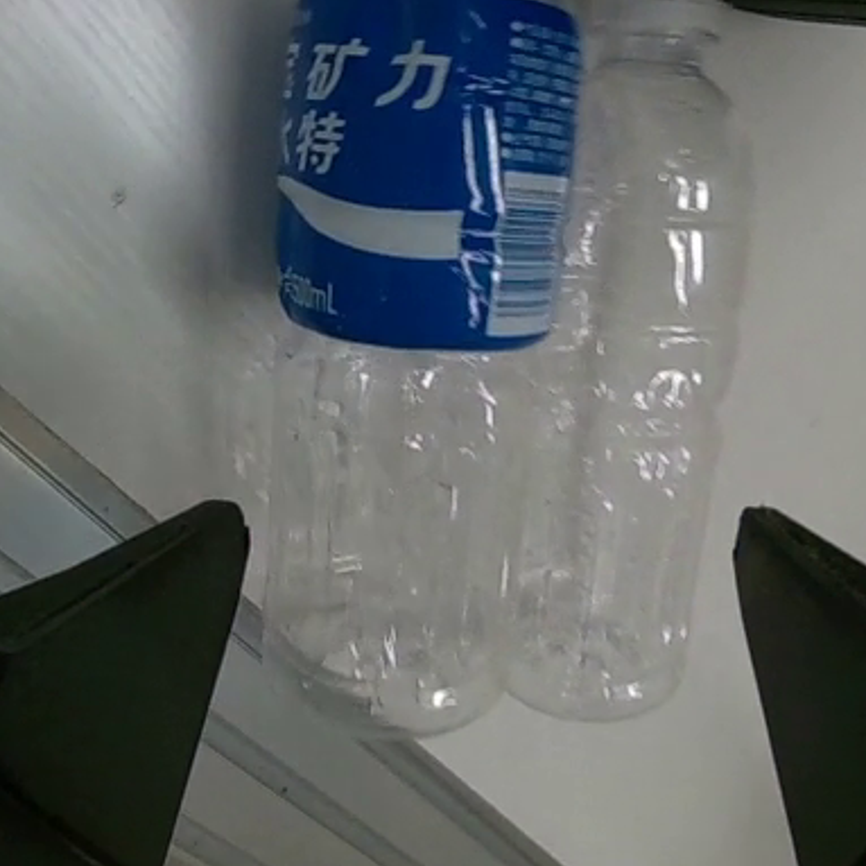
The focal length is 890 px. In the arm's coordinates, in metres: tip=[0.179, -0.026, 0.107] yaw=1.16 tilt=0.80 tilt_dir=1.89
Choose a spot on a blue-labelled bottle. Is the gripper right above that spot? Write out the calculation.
Blue-labelled bottle: pixel (408, 326)
Going straight down, the gripper lands at: (346, 431)
Offset right in the picture ≈ 0.008 m
Offset up in the picture ≈ 0.025 m
Picture right, in the arm's axes = (cos(yaw), sin(yaw)) = (cos(1.16), sin(1.16)) = (0.399, 0.917)
Picture up, in the arm's axes = (-sin(yaw), cos(yaw)) = (-0.917, 0.399)
Move = offset right × picture right + offset up × picture up = 0.008 × (0.399, 0.917) + 0.025 × (-0.917, 0.399) = (-0.020, 0.017) m
Goal = tip + move = (0.179, -0.026) + (-0.020, 0.017) = (0.159, -0.009) m
Distance to move = √((-0.020)² + 0.017²) = 0.026 m
Lined up (within 0.02 m)? 0.026 ≥ 0.02, so no
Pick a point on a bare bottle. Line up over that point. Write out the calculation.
Bare bottle: pixel (636, 394)
Going straight down, the gripper lands at: (346, 431)
Offset right in the picture ≈ 0.081 m
Offset up in the picture ≈ -0.008 m (as if seen from straight overhead; perspective puts the point's pixel above the landing spot)
Picture right, in the arm's axes = (cos(yaw), sin(yaw)) = (cos(1.16), sin(1.16)) = (0.399, 0.917)
Picture up, in the arm's axes = (-sin(yaw), cos(yaw)) = (-0.917, 0.399)
Move = offset right × picture right + offset up × picture up = 0.081 × (0.399, 0.917) + (-0.008) × (-0.917, 0.399) = (0.040, 0.071) m
Goal = tip + move = (0.179, -0.026) + (0.040, 0.071) = (0.219, 0.045) m
Distance to move = √(0.040² + 0.071²) = 0.081 m
Lined up before the move (within 0.02 m)? 0.081 ≥ 0.02, so no
